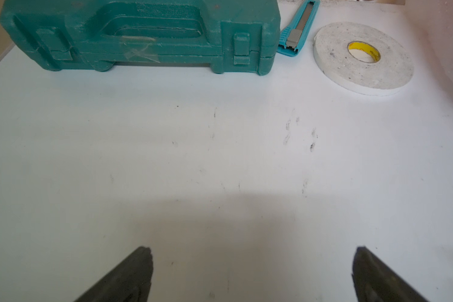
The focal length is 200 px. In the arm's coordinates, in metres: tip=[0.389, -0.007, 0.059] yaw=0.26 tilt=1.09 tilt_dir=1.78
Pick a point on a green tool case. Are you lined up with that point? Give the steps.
Green tool case: at (138, 24)
Where the gripper would land if lowered straight down: (245, 267)
Offset right in the image: about -0.119 m
Offset up in the image: about 0.200 m
Image right, in the arm's axes = (cos(yaw), sin(yaw)) = (cos(0.26), sin(0.26)) = (0.966, 0.257)
Image up, in the arm's axes = (-sin(yaw), cos(yaw)) = (-0.257, 0.966)
Move = offset right * image right + offset up * image up = -0.119 * (0.966, 0.257) + 0.200 * (-0.257, 0.966) = (-0.166, 0.163) m
Goal = tip + move = (0.389, -0.007) + (-0.166, 0.163) = (0.223, 0.156) m
Length of the move = sqrt((-0.166)^2 + 0.163^2) = 0.233 m
Lined up (within 0.02 m)? 0.233 >= 0.02, so no
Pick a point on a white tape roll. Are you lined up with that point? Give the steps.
White tape roll: at (363, 57)
Where the gripper would land if lowered straight down: (245, 267)
Offset right in the image: about 0.149 m
Offset up in the image: about 0.222 m
Image right, in the arm's axes = (cos(yaw), sin(yaw)) = (cos(0.26), sin(0.26)) = (0.966, 0.257)
Image up, in the arm's axes = (-sin(yaw), cos(yaw)) = (-0.257, 0.966)
Move = offset right * image right + offset up * image up = 0.149 * (0.966, 0.257) + 0.222 * (-0.257, 0.966) = (0.087, 0.253) m
Goal = tip + move = (0.389, -0.007) + (0.087, 0.253) = (0.476, 0.246) m
Length of the move = sqrt(0.087^2 + 0.253^2) = 0.268 m
Lined up (within 0.02 m)? 0.268 >= 0.02, so no
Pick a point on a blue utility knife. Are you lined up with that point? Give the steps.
Blue utility knife: at (299, 27)
Where the gripper would land if lowered straight down: (245, 267)
Offset right in the image: about 0.064 m
Offset up in the image: about 0.257 m
Image right, in the arm's axes = (cos(yaw), sin(yaw)) = (cos(0.26), sin(0.26)) = (0.966, 0.257)
Image up, in the arm's axes = (-sin(yaw), cos(yaw)) = (-0.257, 0.966)
Move = offset right * image right + offset up * image up = 0.064 * (0.966, 0.257) + 0.257 * (-0.257, 0.966) = (-0.004, 0.265) m
Goal = tip + move = (0.389, -0.007) + (-0.004, 0.265) = (0.385, 0.258) m
Length of the move = sqrt((-0.004)^2 + 0.265^2) = 0.265 m
Lined up (within 0.02 m)? 0.265 >= 0.02, so no
